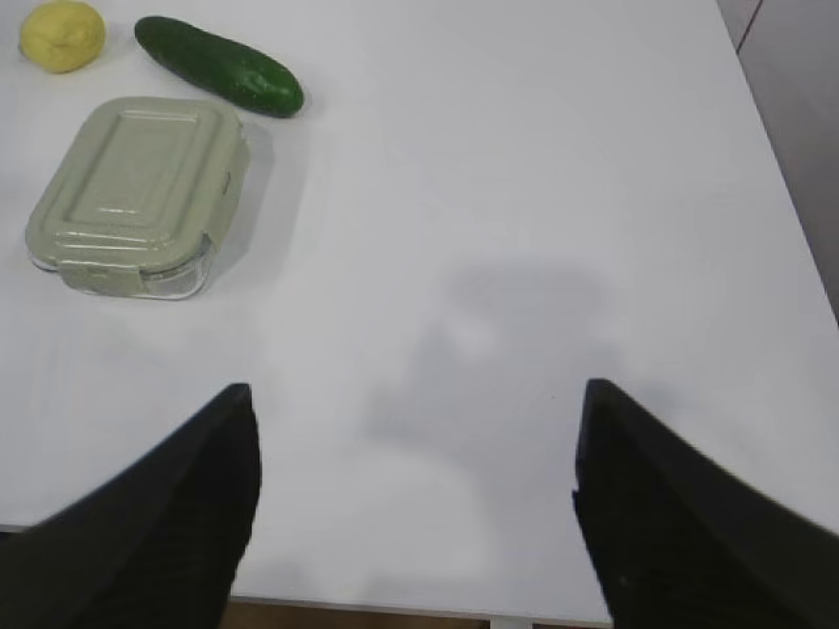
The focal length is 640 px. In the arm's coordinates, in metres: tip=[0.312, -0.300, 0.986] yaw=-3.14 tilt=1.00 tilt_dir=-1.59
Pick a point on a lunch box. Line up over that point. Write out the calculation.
Lunch box: pixel (139, 195)
Going straight down, the gripper lands at: (393, 600)
Gap right in the image ≈ -0.153 m
Gap up in the image ≈ 0.212 m
Image right, in the arm's axes = (cos(yaw), sin(yaw)) = (cos(-3.14), sin(-3.14)) = (-1.000, -0.002)
Image up, in the arm's axes = (-sin(yaw), cos(yaw)) = (0.002, -1.000)
Move = gap right · image right + gap up · image up = -0.153 · (-1.000, -0.002) + 0.212 · (0.002, -1.000) = (0.153, -0.212) m
Target = tip + move = (0.312, -0.300) + (0.153, -0.212) = (0.465, -0.512) m
Length of the move = √(0.153² + (-0.212)²) = 0.261 m
Lined up to begin with (within 0.02 m)? 0.261 ≥ 0.02, so no
